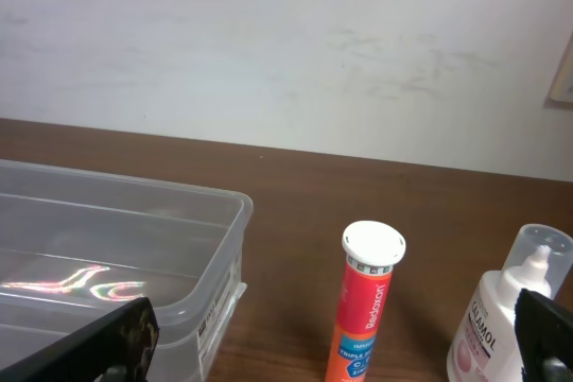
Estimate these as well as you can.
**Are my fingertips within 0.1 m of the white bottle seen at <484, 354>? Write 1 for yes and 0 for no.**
0

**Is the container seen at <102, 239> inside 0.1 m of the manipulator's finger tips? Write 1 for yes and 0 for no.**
0

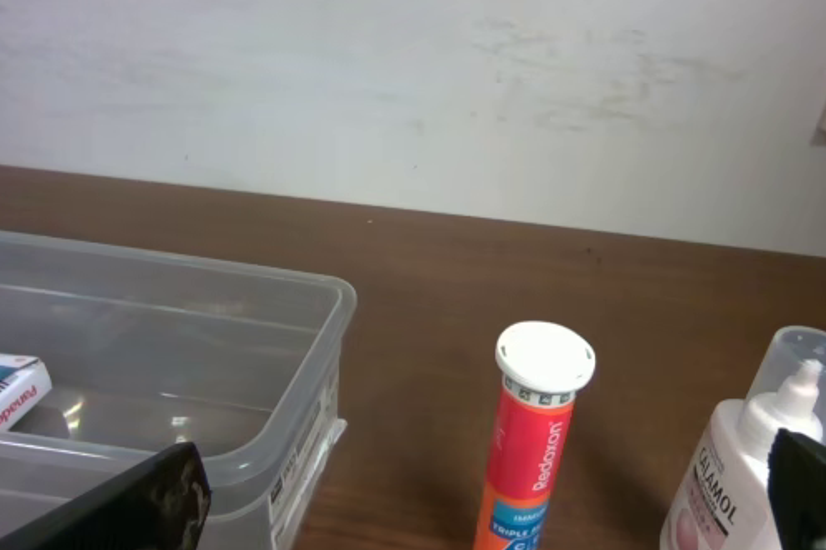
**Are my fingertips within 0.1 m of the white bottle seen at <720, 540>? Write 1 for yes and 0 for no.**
0

